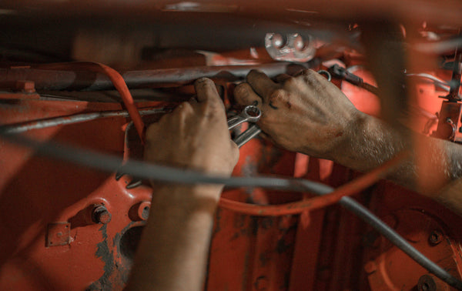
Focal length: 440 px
**How far does the camera sit from the orange hose seen at [316, 200]? Measure in centimetres. Round it. Spell it out.**
forty-five centimetres

**Judge whether point [124, 185] lies more than 30 centimetres away from the camera. Write 1 for yes and 0 for no.**
1

**Estimate the camera's range to point [21, 160]. Measure in centimetres. Round it. Spell it out.**
forty-three centimetres

**the depth at point [379, 187]? Measure in centimetres. Round it. Spell it out.**
sixty-four centimetres

**Estimate the distance between the camera and point [448, 152]. Measure in centimetres. Round it. Spell it out.**
fifty-three centimetres

**Estimate the distance that separates point [379, 187] and the orange hose seen at [316, 200]. Measure in centimetres. Round it. Spell it out.**
twenty-three centimetres

